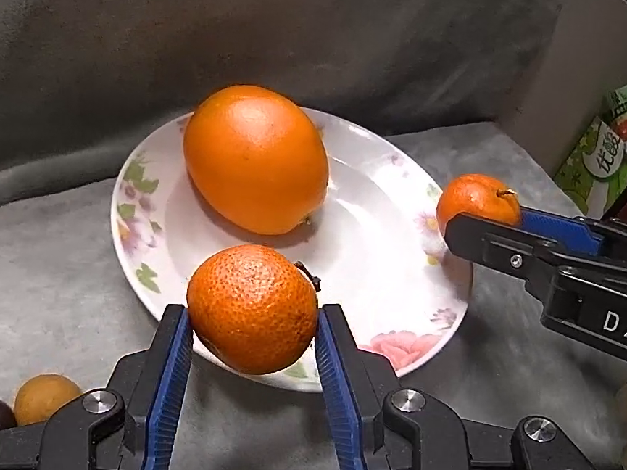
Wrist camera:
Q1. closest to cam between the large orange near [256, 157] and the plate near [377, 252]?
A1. The large orange, it seems.

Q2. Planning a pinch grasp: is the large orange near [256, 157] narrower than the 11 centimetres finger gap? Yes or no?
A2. Yes.

